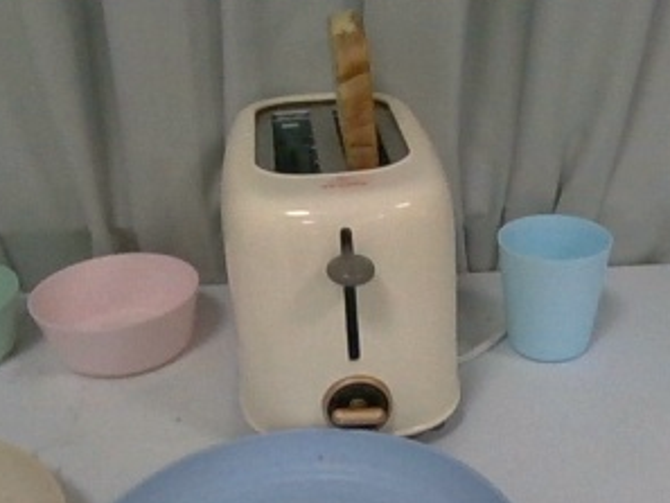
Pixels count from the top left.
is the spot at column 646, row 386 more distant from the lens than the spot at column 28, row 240 no
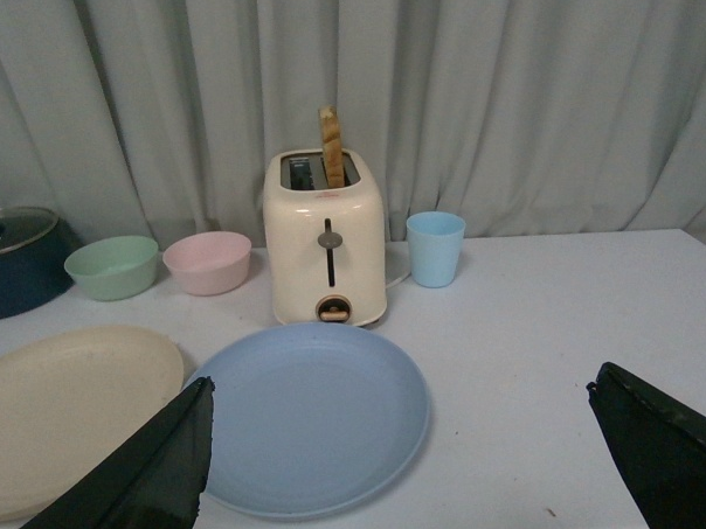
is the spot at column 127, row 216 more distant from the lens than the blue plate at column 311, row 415 yes
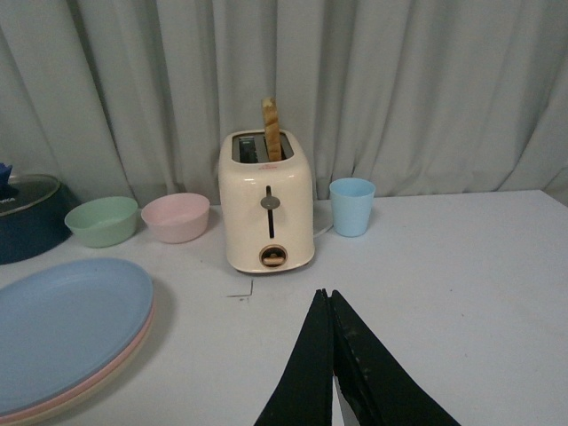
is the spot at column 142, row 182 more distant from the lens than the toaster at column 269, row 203 yes
